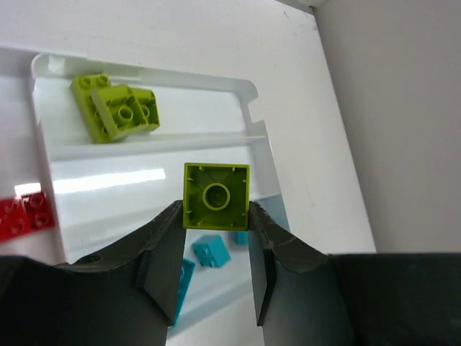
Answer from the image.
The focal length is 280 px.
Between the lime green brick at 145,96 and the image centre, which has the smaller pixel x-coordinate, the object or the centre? the object
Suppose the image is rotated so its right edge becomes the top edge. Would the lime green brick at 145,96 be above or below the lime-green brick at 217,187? below
